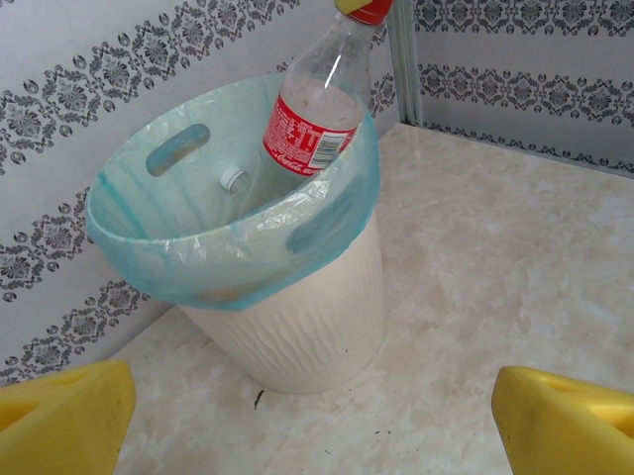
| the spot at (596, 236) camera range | 0.52 m |
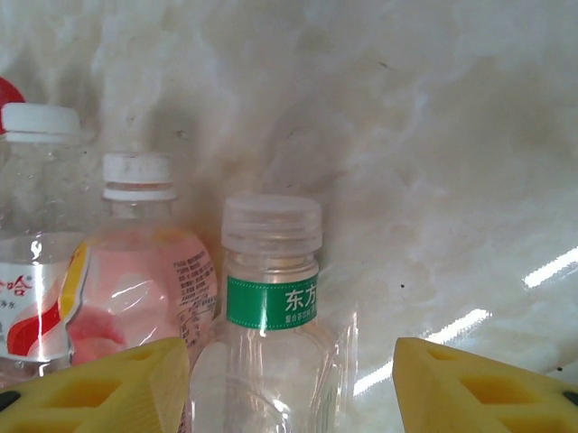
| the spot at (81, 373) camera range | 0.07 m |
